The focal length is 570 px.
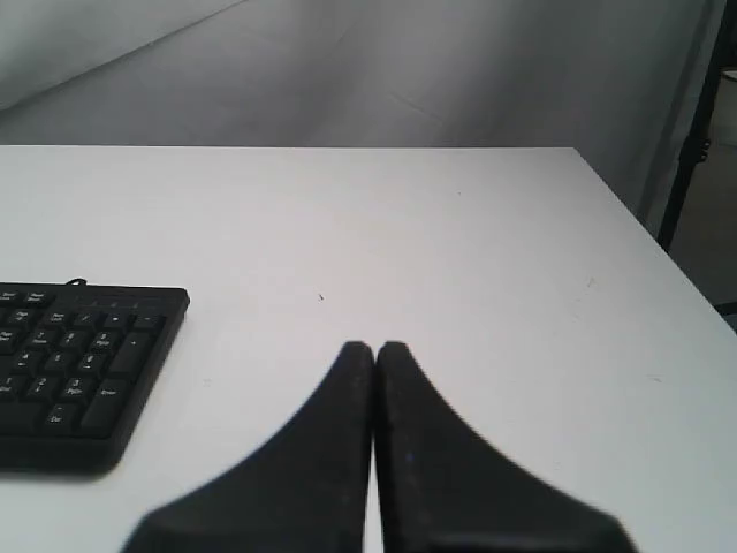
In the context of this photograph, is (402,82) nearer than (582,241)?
No

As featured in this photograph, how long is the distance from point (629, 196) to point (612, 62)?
0.220 metres

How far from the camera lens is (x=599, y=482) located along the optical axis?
0.291 m

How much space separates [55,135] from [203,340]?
648 millimetres

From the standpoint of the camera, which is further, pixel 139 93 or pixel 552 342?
pixel 139 93

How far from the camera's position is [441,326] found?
15.40 inches

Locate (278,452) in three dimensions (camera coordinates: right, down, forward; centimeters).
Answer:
(-1.1, 2.5, 7.3)

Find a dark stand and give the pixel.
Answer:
(691, 138)

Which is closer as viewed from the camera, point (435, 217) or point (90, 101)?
point (435, 217)

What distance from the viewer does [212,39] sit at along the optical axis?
2.615 ft

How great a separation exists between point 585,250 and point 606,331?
0.104 m

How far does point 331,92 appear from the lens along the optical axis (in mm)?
831

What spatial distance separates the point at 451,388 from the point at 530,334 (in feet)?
0.256

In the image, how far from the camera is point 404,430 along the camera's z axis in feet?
0.262

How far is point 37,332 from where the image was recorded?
1.156ft

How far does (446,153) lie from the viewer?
25.63 inches

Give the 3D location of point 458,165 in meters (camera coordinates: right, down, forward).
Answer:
(0.100, -0.097, 0.622)

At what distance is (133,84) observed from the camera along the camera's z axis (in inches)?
32.53
